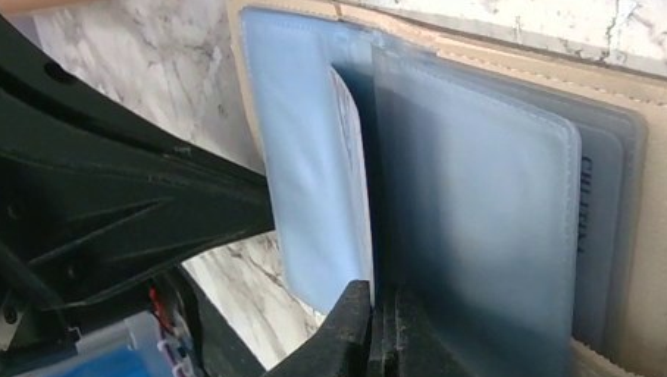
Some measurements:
**Let me know the depth of the spot at (146, 132).**
0.209 m.

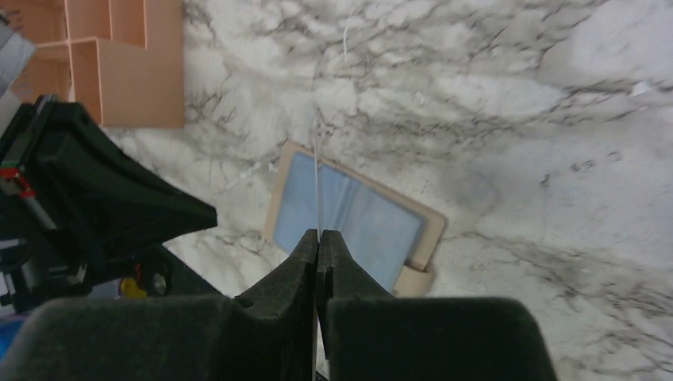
**Let me know the depth of the spot at (312, 171).**
0.301 m.

